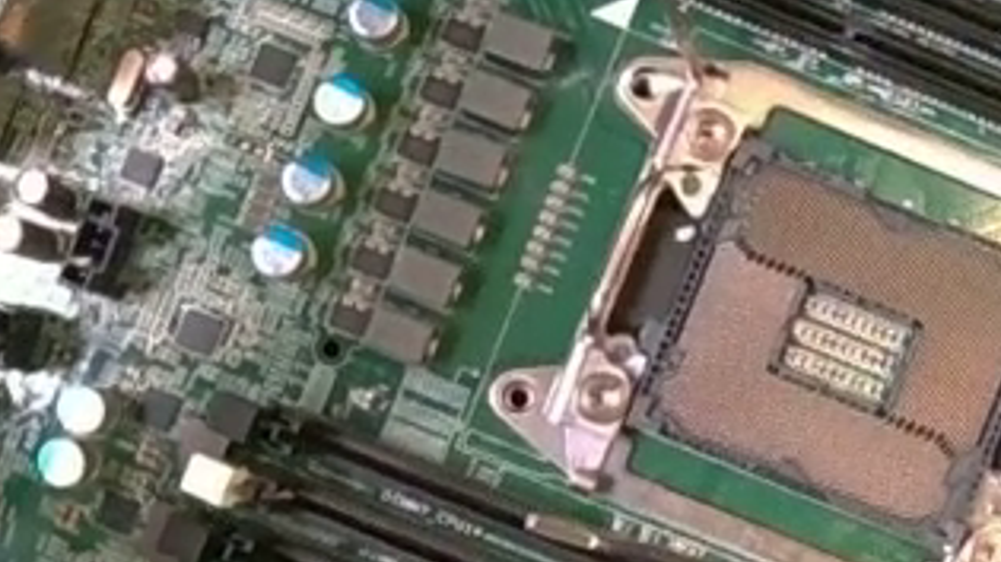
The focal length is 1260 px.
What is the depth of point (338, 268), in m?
0.21
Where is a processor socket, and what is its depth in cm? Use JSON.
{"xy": [865, 328], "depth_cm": 20.9}
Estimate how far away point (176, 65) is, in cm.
19.8
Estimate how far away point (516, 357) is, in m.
0.21
